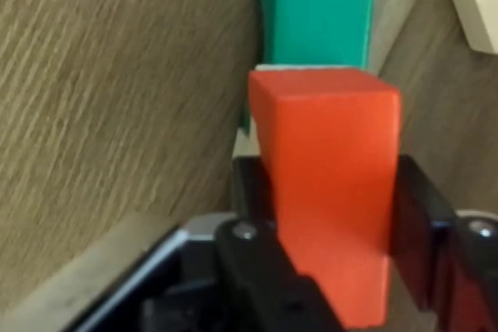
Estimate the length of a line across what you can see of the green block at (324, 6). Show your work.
Real span: about 3.3 cm
Edges: (257, 4), (372, 8)
Span in pixels = sqrt((372 - 257)^2 + (8 - 4)^2) = 115 px
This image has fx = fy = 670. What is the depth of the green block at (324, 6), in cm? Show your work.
Distance from the camera = focal length * real span / span in pixels = 670 * 3.3 / 115 = 19.2 cm
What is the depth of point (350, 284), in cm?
16.3
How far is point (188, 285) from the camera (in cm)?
12.5
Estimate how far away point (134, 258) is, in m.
0.118
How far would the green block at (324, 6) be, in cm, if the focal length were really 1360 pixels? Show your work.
Distance from the camera = focal length * real span / span in pixels = 1360 * 3.3 / 115 = 39.0 cm
